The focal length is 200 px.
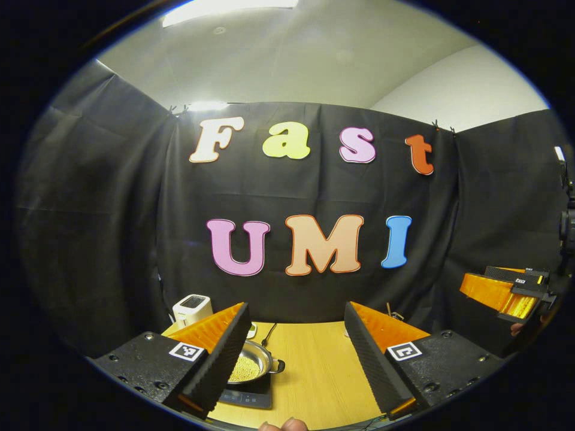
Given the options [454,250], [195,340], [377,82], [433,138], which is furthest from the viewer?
[377,82]

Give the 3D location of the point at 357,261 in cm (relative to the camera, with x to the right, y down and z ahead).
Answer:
(32.3, 24.3, 82.6)

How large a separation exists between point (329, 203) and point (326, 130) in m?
0.428

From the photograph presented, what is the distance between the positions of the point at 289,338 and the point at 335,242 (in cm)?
54.3

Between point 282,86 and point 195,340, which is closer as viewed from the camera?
point 195,340

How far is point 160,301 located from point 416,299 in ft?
4.810

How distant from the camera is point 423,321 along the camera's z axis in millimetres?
757

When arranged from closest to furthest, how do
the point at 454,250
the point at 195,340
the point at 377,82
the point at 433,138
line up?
the point at 195,340 < the point at 454,250 < the point at 433,138 < the point at 377,82

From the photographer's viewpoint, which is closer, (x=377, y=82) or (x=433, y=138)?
(x=433, y=138)

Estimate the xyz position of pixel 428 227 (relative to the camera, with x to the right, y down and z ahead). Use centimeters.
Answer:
(73.3, 7.0, 80.2)

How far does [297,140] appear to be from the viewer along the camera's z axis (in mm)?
857

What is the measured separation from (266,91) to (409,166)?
1985 mm

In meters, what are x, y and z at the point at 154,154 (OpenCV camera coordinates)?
(-0.731, -0.379, 0.808)

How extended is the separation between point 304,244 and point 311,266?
12.3cm

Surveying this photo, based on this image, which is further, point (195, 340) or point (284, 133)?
point (284, 133)

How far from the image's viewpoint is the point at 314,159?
2.761ft

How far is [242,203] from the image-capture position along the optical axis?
845 millimetres

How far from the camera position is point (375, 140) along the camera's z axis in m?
0.839

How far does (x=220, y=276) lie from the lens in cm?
84.2

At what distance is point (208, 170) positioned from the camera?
86.9 centimetres

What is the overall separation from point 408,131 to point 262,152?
2.683 ft

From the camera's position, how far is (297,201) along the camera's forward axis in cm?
83.1

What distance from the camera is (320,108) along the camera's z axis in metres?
0.876
